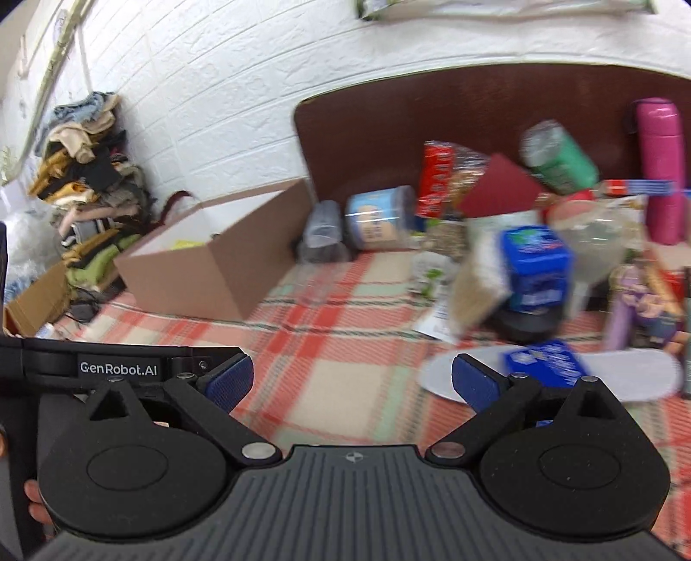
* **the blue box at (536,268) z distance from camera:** 9.1 inches.
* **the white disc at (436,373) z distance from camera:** 10.4 inches.
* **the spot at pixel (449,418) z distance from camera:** 8.9 inches.
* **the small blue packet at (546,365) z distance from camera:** 7.7 inches.
